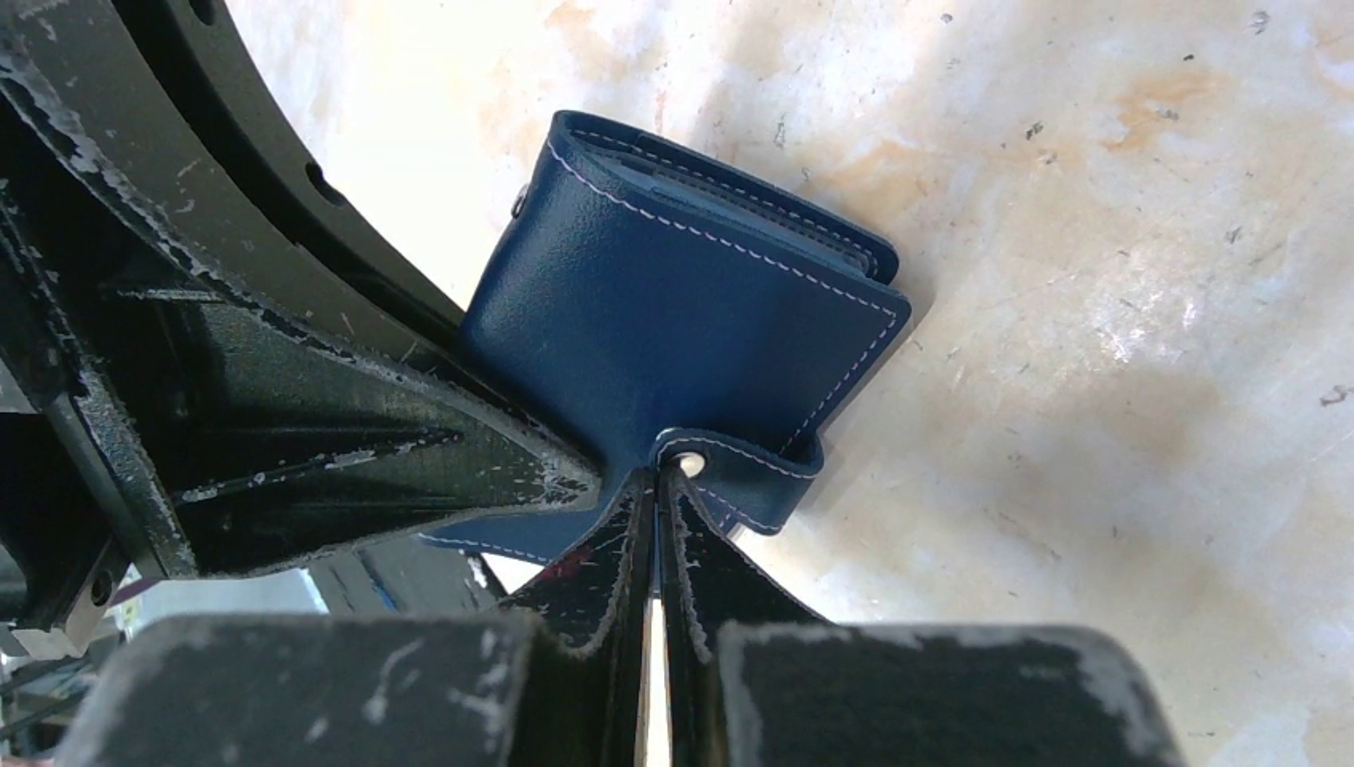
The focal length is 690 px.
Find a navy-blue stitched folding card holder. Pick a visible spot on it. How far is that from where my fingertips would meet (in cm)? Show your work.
Where the fingertips would meet: at (658, 483), depth ≈ 14.9 cm
Navy-blue stitched folding card holder: at (688, 312), depth ≈ 12.4 cm
Ahead = object depth - fingertip depth = 12.4 - 14.9 = -2.5 cm
Right of the fingertips ≈ 0.6 cm
Down from the fingertips ≈ -3.4 cm
Straight-line distance = √(ahead² + right² + down²) = √((-2.5)² + 0.6² + (-3.4)²) = 4.3 cm
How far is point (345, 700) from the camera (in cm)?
3.1
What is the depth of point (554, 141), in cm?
11.0
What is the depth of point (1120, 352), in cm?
11.5
